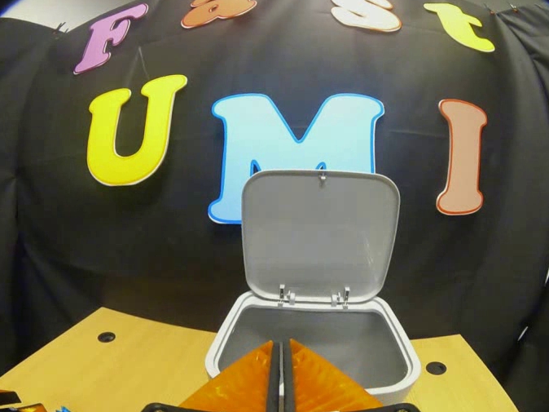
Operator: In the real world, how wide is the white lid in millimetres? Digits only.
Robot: 188
